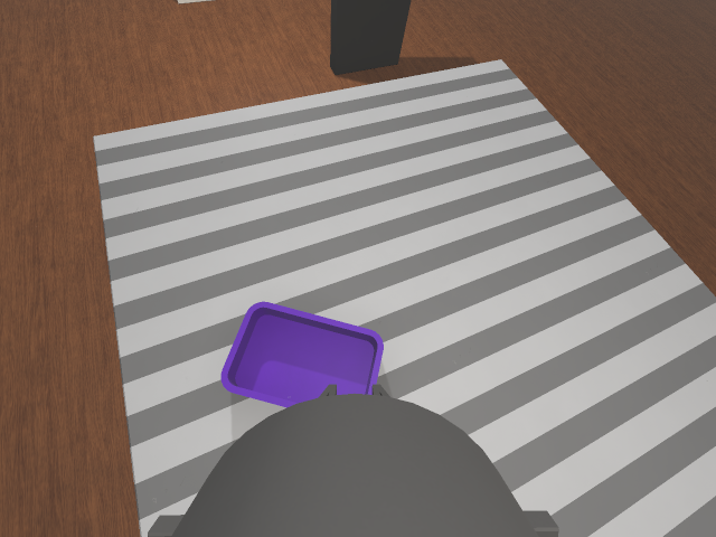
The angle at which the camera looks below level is 64 deg.
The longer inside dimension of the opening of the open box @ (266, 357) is 12 cm.
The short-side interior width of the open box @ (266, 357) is 7 cm.
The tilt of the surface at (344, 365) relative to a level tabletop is 0 deg.
